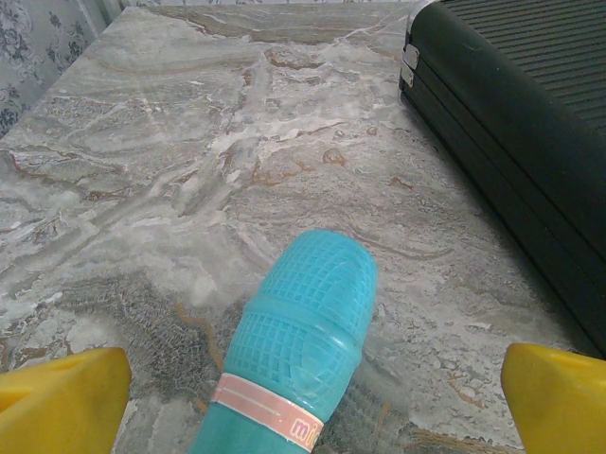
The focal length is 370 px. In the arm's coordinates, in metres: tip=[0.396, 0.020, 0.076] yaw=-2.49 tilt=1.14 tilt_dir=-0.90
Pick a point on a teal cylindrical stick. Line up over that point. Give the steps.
Teal cylindrical stick: at (303, 350)
Where the gripper would land: (316, 393)
Offset right in the picture ≈ -0.004 m
Offset up in the picture ≈ 0.010 m
Picture right, in the arm's axes = (cos(yaw), sin(yaw)) = (cos(-2.49), sin(-2.49)) = (-0.795, -0.606)
Picture up, in the arm's axes = (-sin(yaw), cos(yaw)) = (0.606, -0.795)
Move = offset right · picture right + offset up · picture up = -0.004 · (-0.795, -0.606) + 0.010 · (0.606, -0.795) = (0.009, -0.006) m
New position = tip + move = (0.396, 0.020) + (0.009, -0.006) = (0.405, 0.014) m
Length of the move = √(0.009² + (-0.006)²) = 0.011 m
Already lined up (within 0.02 m)? 0.011 < 0.02, so yes
